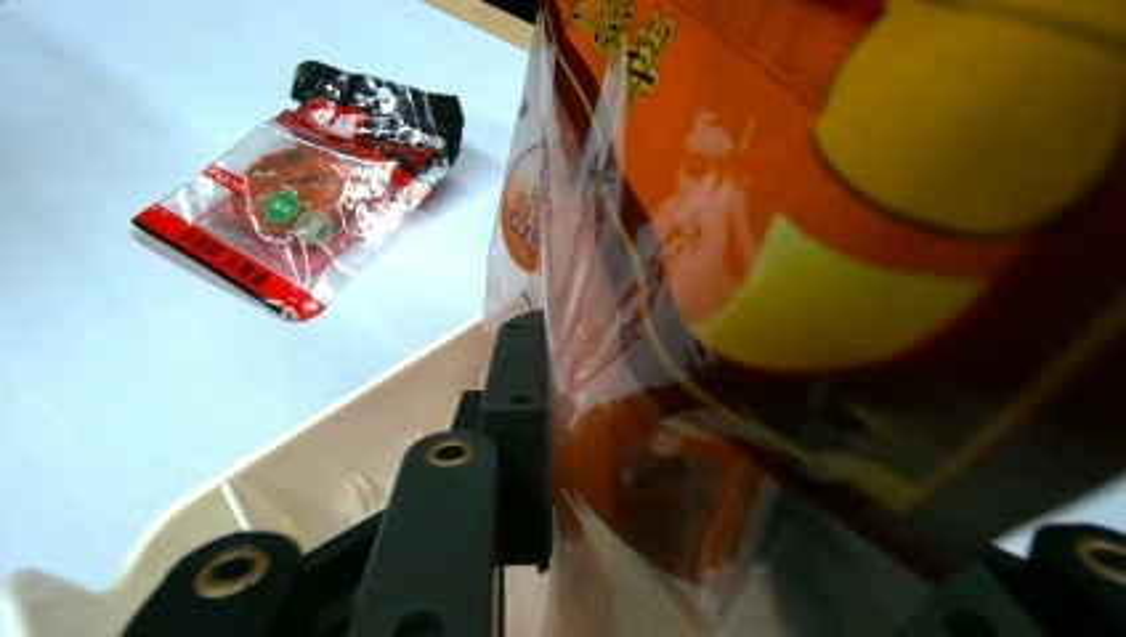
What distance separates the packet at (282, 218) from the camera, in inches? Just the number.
10.8
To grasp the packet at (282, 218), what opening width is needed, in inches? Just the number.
3.6
